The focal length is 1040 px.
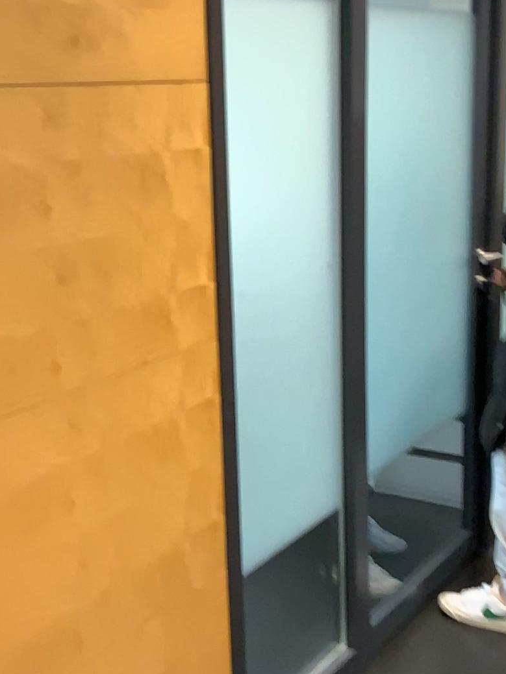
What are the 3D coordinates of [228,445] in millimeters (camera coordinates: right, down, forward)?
(-51, 231, 2196)

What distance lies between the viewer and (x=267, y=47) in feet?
7.20

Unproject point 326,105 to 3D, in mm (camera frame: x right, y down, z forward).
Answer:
(172, -546, 2457)

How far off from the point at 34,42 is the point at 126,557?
0.94 metres

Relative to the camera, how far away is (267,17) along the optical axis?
2.18 metres

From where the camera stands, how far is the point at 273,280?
7.61ft

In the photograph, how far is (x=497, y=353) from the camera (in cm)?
309

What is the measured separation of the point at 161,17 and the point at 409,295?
152 centimetres

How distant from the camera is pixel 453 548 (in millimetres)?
3422

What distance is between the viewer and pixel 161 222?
1.91m

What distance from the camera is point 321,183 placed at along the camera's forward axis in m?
2.52

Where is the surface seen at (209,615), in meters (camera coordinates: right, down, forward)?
(-0.09, 0.59, 2.19)

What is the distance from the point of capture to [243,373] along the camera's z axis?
2222 mm

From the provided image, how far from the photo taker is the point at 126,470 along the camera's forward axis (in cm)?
189
